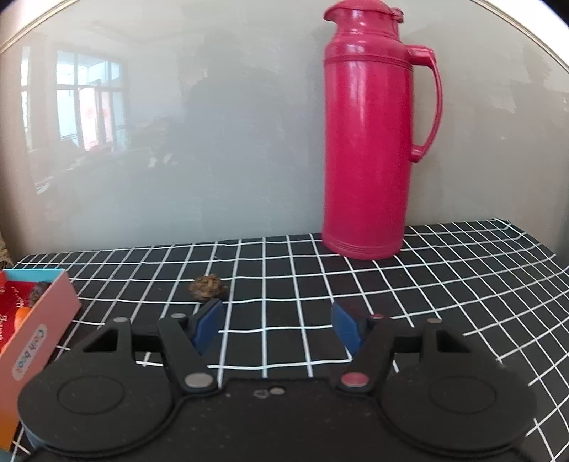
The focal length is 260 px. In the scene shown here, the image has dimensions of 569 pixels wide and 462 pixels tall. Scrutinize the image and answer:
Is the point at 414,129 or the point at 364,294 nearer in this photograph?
the point at 364,294

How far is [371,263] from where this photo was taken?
0.363m

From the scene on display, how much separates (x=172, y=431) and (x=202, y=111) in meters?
0.436

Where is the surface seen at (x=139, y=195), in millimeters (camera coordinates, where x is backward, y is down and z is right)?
(-430, -86, -254)

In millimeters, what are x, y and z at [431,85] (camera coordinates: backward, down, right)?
(-373, -296, 287)

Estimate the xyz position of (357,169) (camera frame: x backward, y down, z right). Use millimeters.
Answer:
(-334, -98, 105)

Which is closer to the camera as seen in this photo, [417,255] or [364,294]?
[364,294]

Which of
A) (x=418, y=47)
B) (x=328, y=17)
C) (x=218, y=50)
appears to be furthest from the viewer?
(x=218, y=50)

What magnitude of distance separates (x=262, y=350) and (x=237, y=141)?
1.054ft

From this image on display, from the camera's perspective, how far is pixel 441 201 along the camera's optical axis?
0.476 m

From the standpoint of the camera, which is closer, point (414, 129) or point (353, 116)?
point (353, 116)

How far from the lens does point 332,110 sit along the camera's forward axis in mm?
327

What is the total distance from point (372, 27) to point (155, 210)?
459 mm

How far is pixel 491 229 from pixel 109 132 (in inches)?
31.11

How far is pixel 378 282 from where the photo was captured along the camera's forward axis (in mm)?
323

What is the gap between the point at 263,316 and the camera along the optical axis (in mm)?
279

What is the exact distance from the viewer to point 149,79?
0.344m

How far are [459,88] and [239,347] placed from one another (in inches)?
23.11

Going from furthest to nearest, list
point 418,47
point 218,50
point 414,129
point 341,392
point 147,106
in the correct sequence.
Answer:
1. point 414,129
2. point 147,106
3. point 218,50
4. point 418,47
5. point 341,392

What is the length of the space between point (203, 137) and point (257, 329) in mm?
313

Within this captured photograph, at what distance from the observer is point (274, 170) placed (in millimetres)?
432

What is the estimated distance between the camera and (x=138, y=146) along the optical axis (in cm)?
39.2

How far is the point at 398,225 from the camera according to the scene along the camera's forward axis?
366 millimetres
